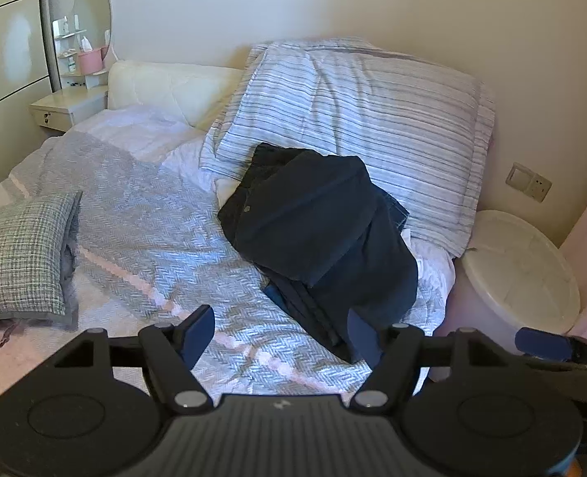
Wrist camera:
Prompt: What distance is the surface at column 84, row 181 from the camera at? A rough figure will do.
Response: 0.75m.

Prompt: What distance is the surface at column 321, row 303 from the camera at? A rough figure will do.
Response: 0.57m.

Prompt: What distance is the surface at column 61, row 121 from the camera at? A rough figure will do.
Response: 1.13m.

